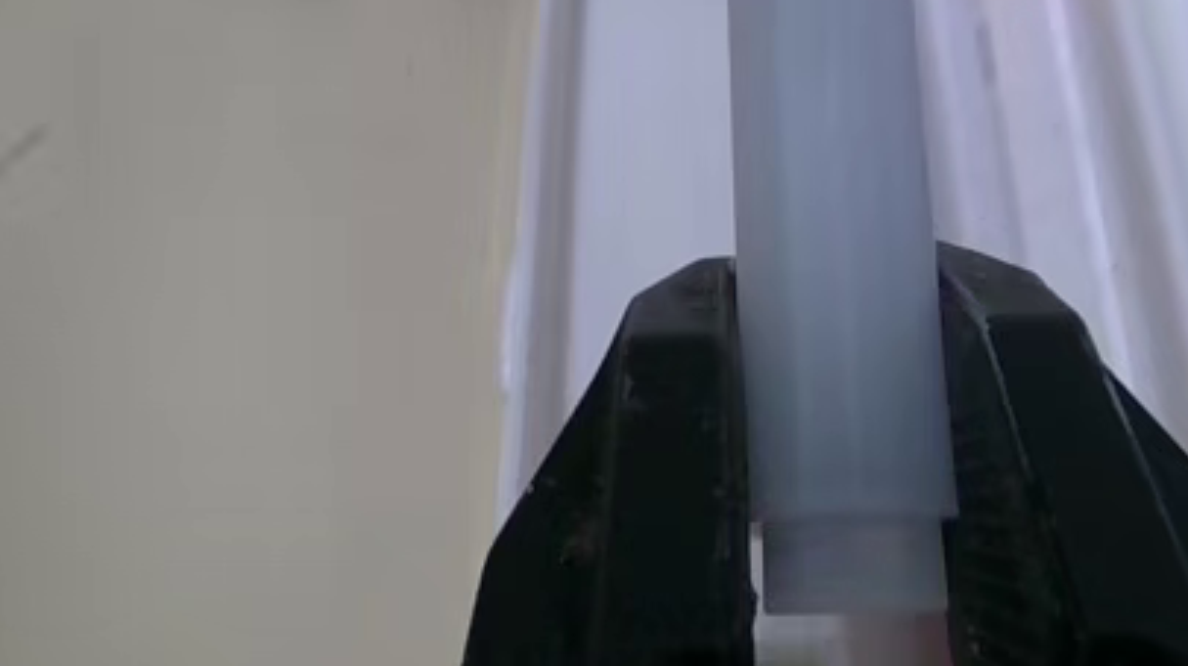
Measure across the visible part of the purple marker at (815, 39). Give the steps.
Real span ≈ 1.5 cm
Edge pixels: (730, 44), (915, 34)
Apparent span = √((915 - 730)² + (44 - 34)²) = 185 px
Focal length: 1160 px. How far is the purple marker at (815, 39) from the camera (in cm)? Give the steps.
Distance from the camera = focal length × real span / apparent span = 1160 × 1.5 / 185 = 9.4 cm
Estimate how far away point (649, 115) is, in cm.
19.7
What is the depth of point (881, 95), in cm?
8.9
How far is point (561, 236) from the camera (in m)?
0.186
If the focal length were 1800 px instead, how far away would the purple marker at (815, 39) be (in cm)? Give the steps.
Distance from the camera = focal length × real span / apparent span = 1800 × 1.5 / 185 = 14.6 cm
